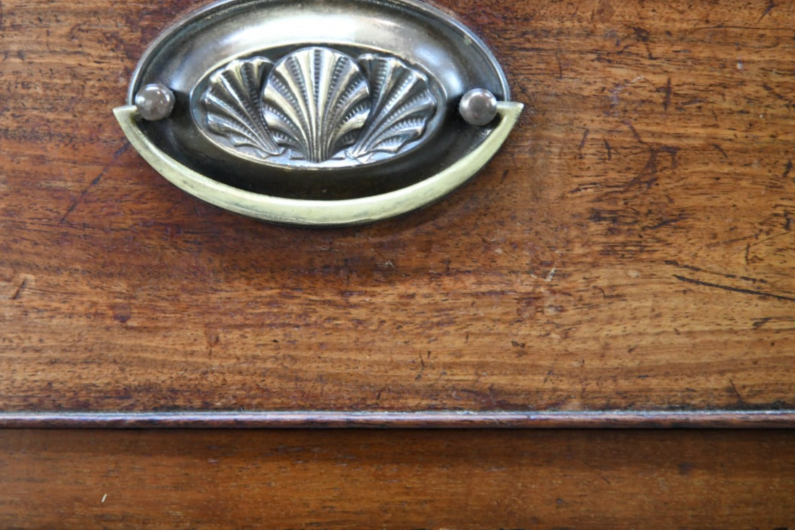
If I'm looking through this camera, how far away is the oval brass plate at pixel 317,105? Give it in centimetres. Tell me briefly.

Maybe 25.6 cm.

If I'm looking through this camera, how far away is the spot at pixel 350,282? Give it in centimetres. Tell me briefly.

Maybe 27.1 cm.

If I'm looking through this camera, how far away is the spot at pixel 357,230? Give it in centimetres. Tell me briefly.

Maybe 27.1 cm.

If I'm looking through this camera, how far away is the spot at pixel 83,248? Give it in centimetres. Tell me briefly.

Maybe 27.5 cm.

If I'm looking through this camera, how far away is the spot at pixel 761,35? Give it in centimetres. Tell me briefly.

Maybe 26.1 cm.

